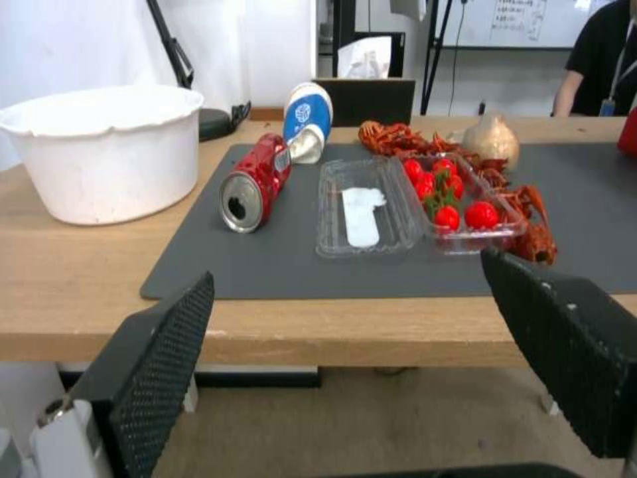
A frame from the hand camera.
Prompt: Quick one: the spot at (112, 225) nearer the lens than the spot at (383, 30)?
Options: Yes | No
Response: Yes

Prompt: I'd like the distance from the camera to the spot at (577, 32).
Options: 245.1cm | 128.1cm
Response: 245.1cm

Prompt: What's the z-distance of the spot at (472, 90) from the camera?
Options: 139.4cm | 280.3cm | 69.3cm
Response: 280.3cm

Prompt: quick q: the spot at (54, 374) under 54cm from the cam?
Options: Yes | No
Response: No

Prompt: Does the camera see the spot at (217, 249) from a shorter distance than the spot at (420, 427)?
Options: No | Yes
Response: Yes

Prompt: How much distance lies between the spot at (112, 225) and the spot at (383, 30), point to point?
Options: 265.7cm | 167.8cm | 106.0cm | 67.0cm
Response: 265.7cm

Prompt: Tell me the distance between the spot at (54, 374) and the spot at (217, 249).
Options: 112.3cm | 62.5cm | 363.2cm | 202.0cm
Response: 112.3cm

